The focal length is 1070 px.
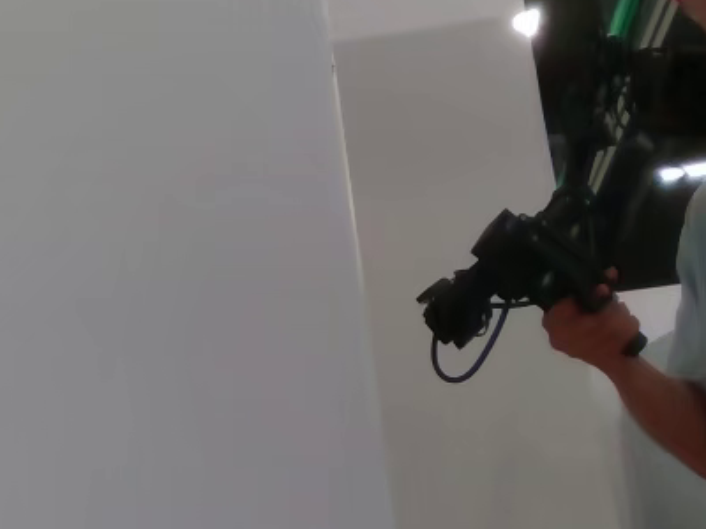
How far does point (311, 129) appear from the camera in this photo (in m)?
0.874

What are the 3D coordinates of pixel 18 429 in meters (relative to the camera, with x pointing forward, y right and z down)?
(0.795, -0.251, 0.124)

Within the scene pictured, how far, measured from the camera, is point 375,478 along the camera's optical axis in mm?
797

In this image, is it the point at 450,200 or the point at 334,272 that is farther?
the point at 450,200

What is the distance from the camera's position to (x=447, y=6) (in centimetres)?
217.3

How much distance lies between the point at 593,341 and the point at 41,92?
1.845 feet

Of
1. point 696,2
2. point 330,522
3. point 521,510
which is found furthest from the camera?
point 521,510

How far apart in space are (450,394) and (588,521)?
1.044 feet

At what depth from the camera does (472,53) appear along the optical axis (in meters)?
2.133

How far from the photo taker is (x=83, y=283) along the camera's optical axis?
0.833 meters

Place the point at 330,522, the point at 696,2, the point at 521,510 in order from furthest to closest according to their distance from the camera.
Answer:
the point at 521,510
the point at 696,2
the point at 330,522

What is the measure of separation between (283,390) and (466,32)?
1.472m

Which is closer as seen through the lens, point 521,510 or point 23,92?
point 23,92

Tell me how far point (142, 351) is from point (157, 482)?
102mm

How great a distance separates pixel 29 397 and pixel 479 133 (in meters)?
1.404

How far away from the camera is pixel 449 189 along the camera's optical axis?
2.038 meters

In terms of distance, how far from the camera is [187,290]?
32.78 inches

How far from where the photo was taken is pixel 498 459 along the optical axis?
1.871 metres

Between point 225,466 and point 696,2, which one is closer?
point 225,466

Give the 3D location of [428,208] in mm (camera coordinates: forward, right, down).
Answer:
(2026, 140, -104)

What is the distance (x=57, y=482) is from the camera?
782 millimetres

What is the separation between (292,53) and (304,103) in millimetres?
44

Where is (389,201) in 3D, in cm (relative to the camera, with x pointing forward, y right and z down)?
(203.4, 6.8, -11.8)
